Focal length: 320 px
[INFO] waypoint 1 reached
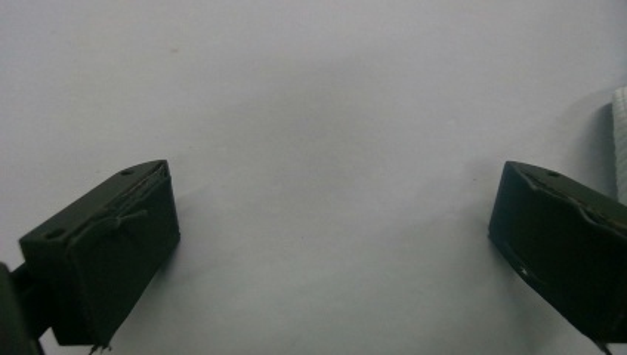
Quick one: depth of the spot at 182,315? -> 8.8 centimetres
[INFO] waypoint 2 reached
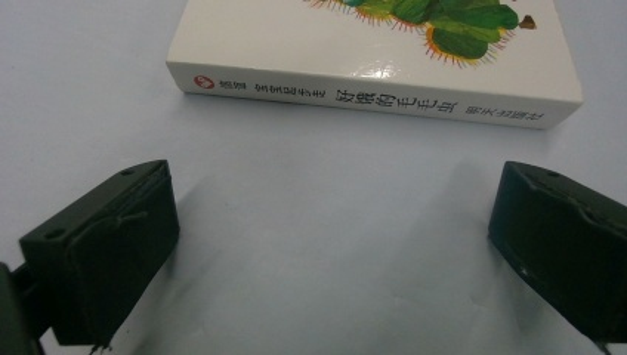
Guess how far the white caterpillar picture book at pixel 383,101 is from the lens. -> 10.5 centimetres
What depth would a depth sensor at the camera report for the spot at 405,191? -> 10.1 centimetres
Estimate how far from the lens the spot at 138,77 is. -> 11.7 centimetres
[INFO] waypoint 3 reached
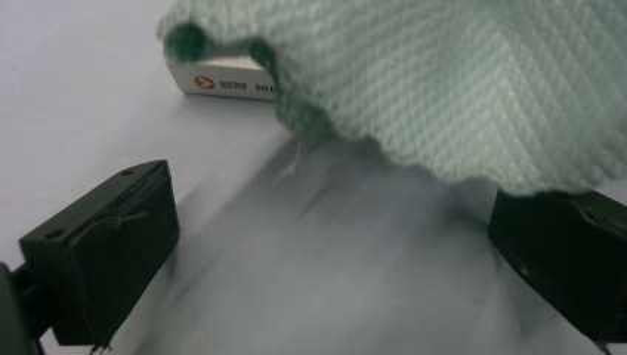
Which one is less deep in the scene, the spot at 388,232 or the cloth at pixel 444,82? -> the cloth at pixel 444,82
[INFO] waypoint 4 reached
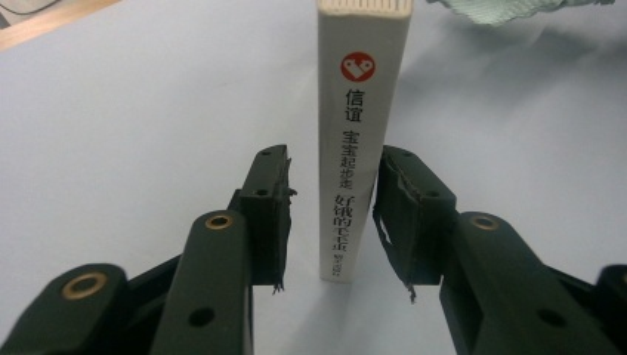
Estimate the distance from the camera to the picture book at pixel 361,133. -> 7.7 centimetres
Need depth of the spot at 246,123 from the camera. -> 22.4 centimetres
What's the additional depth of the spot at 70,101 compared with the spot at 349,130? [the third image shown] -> 4.7 centimetres
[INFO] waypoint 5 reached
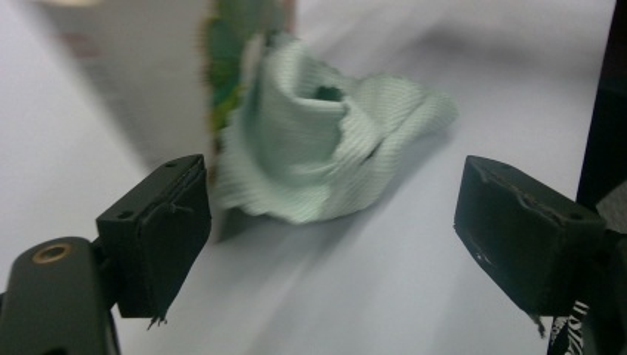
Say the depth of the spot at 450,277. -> 16.5 centimetres
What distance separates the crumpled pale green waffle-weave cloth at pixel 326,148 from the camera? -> 16.2 centimetres
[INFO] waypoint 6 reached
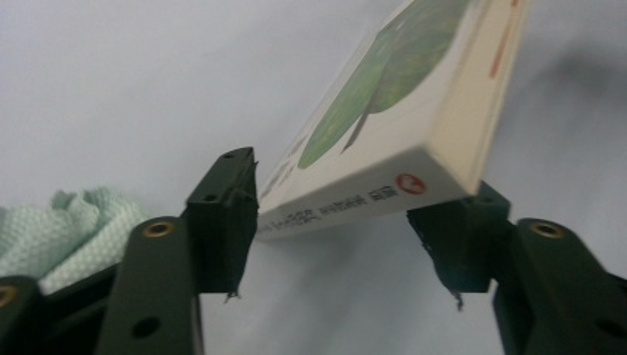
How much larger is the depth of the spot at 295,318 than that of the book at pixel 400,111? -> 7.6 centimetres
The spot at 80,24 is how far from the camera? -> 25.3 centimetres
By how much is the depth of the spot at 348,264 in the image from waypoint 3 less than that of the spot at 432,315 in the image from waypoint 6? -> 6.6 centimetres
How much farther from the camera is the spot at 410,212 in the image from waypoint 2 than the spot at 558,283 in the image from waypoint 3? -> 3.2 centimetres
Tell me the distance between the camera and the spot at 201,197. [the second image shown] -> 9.9 centimetres
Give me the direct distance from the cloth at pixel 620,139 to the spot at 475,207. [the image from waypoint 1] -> 5.9 centimetres
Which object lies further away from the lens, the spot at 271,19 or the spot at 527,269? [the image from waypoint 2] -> the spot at 271,19
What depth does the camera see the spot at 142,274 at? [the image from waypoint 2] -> 7.0 centimetres
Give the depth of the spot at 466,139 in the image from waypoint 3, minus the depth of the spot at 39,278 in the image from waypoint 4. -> -9.2 centimetres
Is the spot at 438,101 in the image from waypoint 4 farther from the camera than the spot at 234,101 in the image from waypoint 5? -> yes
